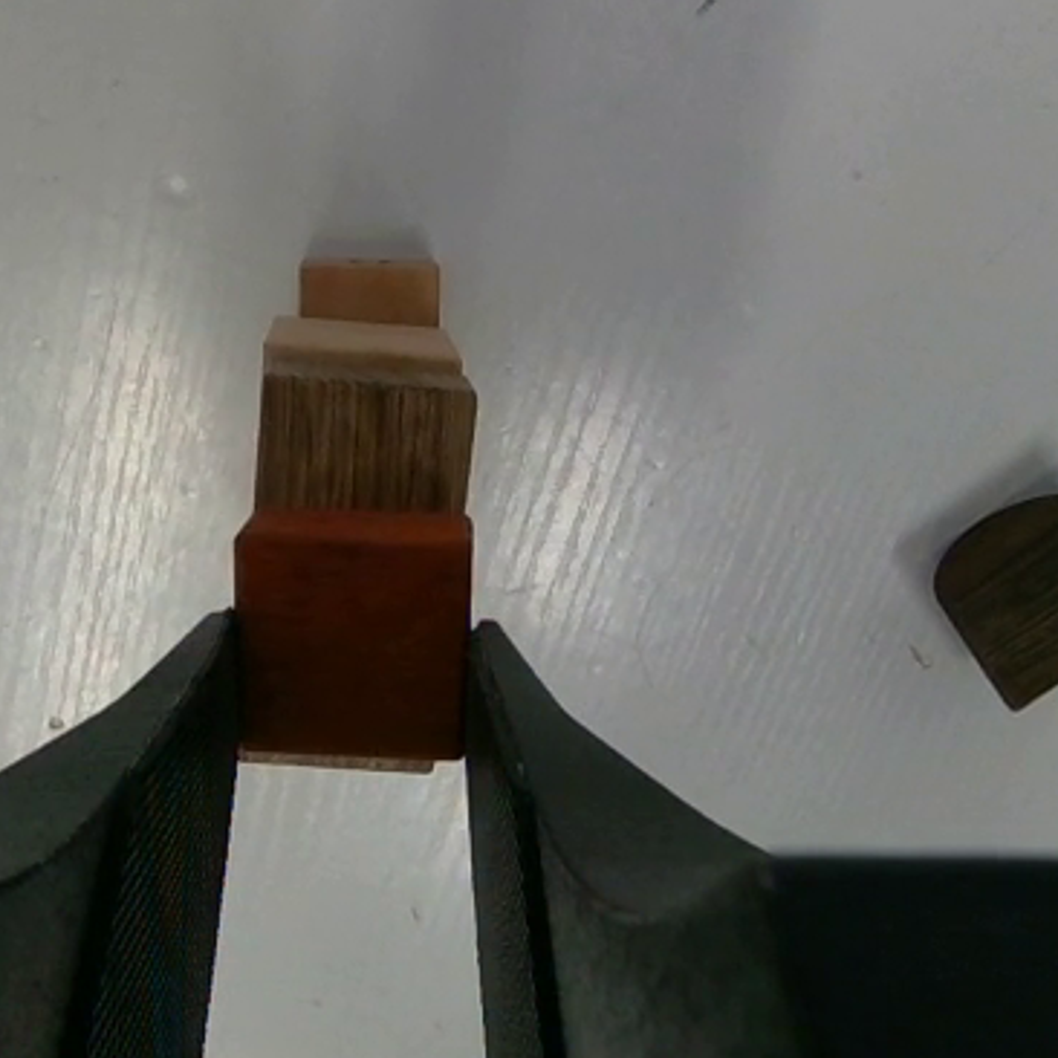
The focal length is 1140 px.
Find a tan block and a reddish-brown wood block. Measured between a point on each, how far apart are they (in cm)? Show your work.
Tan block: pixel (339, 290), depth ≈ 19.3 cm
Reddish-brown wood block: pixel (354, 602), depth ≈ 14.1 cm
Difference in the image plane ≈ 4.9 cm
Depth difference = 19.3 - 14.1 = 5.2 cm
Distance = √(difference in the image plane² + depth difference²) = √(4.9² + 5.2²) = 7.1 cm
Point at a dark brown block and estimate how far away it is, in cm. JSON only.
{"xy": [1042, 582], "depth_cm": 21.3}
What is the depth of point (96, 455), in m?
0.215
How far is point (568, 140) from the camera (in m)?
0.201
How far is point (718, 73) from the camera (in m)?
0.199
